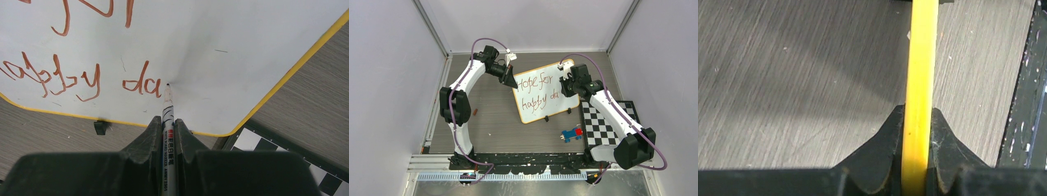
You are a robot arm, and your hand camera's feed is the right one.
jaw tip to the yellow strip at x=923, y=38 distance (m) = 0.06
